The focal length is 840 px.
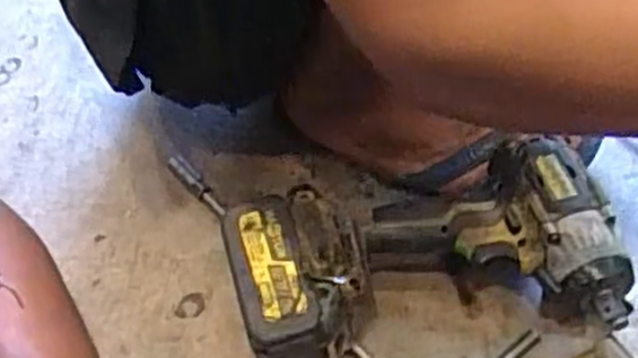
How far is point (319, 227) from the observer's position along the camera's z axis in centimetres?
54.3

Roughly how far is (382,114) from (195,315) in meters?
0.201

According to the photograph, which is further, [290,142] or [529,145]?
[290,142]

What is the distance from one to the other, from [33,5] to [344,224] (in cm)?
49.2

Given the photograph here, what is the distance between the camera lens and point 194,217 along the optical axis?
0.662 m

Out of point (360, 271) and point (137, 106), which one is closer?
point (360, 271)

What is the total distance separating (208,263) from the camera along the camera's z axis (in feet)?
2.084

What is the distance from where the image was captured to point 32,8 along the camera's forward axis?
85.5 cm

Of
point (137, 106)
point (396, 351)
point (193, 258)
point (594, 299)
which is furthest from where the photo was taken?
point (137, 106)

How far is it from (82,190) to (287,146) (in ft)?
0.612

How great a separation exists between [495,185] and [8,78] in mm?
503

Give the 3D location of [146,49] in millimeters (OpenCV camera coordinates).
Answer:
(-128, -96, 621)

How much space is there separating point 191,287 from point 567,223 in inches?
10.89

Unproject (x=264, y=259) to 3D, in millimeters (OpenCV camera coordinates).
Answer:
(-35, 52, 539)

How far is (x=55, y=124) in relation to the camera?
2.511ft

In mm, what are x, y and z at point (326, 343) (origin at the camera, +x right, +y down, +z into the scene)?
(5, 103, 522)

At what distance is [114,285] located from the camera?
65.1 centimetres

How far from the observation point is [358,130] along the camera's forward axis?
24.93 inches

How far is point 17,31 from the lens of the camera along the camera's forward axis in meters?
0.844

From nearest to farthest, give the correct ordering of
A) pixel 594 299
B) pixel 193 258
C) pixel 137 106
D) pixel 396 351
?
pixel 594 299, pixel 396 351, pixel 193 258, pixel 137 106

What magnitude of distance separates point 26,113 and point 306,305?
40.3 cm

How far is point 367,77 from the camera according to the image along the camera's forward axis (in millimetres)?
584

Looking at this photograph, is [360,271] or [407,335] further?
[407,335]
